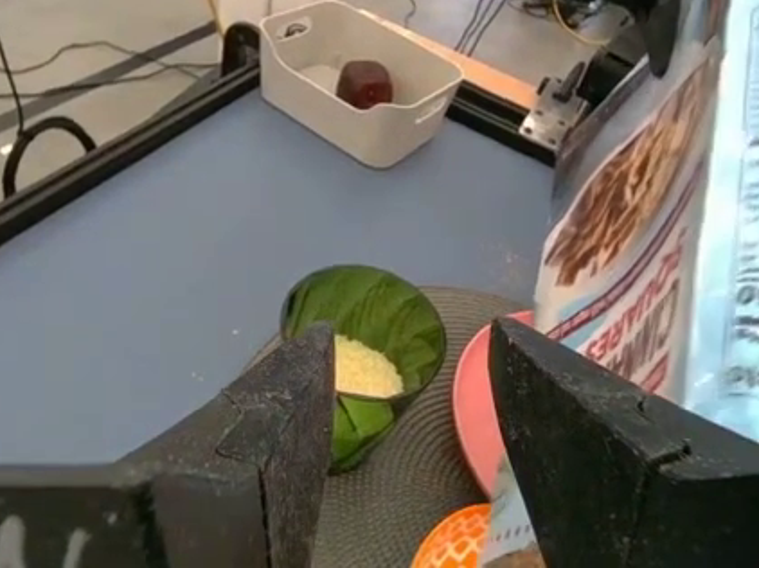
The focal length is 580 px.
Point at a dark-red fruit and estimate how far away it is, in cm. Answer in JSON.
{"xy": [366, 87], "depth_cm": 62.8}
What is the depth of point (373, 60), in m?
0.665
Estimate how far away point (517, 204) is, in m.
0.620
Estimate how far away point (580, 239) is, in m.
0.331
